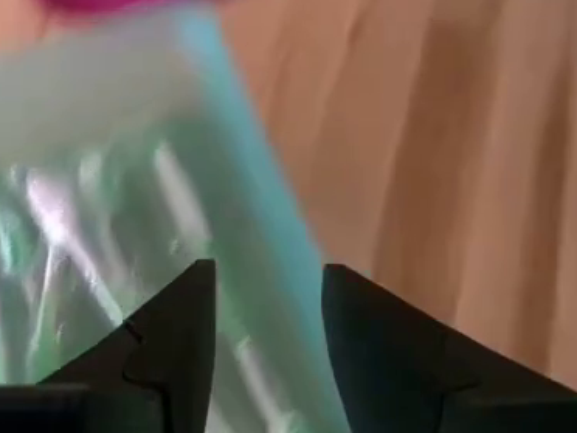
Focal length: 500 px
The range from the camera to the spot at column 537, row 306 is 254 millimetres.
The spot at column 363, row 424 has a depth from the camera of 87 millimetres.
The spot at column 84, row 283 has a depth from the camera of 234 millimetres.
